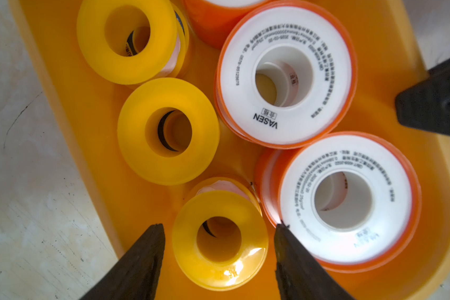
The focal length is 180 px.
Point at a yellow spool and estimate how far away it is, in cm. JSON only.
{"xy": [184, 244], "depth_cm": 10.1}
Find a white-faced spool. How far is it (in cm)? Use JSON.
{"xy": [296, 192], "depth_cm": 9.6}
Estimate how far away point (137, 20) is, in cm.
10.9
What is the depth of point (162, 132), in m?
0.123
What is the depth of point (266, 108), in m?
0.092
